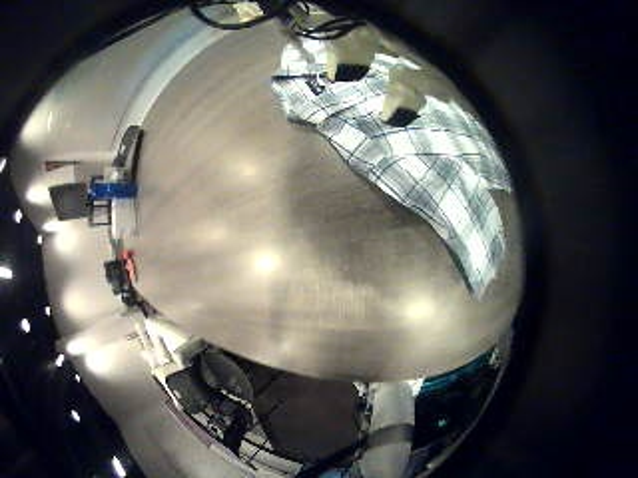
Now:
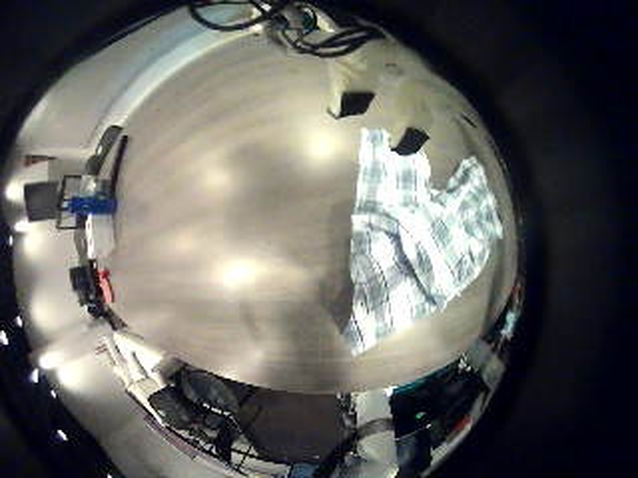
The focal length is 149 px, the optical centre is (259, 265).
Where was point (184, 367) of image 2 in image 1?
[205, 350]
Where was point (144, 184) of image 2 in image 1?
[160, 166]
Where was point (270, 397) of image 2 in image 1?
[287, 390]
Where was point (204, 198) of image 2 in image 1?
[201, 161]
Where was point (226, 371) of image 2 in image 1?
[222, 340]
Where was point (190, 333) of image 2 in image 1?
[192, 298]
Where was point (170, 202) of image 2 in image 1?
[177, 174]
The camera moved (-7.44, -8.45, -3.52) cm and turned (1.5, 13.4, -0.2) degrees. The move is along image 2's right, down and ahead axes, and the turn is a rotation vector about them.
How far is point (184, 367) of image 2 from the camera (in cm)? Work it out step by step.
Same point in image 1: (205, 350)
Lens distortion: too large to triangulate
Depth: about 105.7 cm
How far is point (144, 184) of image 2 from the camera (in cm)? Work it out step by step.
Same point in image 1: (160, 166)
Lens distortion: too large to triangulate
Depth: about 35.0 cm
